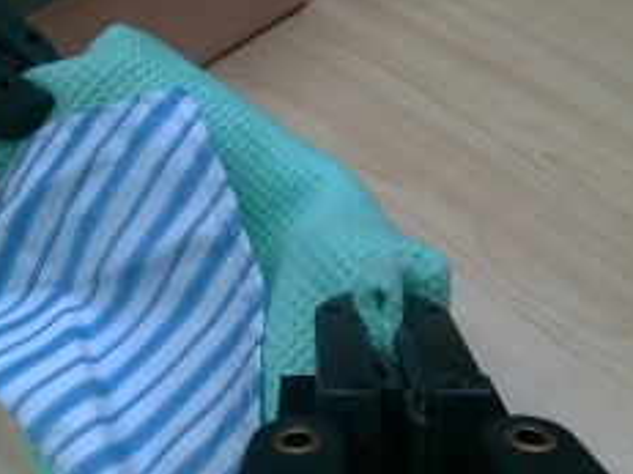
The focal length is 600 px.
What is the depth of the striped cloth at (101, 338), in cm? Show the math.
Actual span ≈ 6.0 cm
Edge pixels: (13, 414), (240, 220)
Apparent span = √((240 - 13)² + (414 - 220)²) = 299 px
Depth = focal length · actual span / apparent span = 600 · 6.0 / 299 = 12.0 cm
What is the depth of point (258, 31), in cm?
34.9
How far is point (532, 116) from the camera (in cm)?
30.6
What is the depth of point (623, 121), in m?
0.303
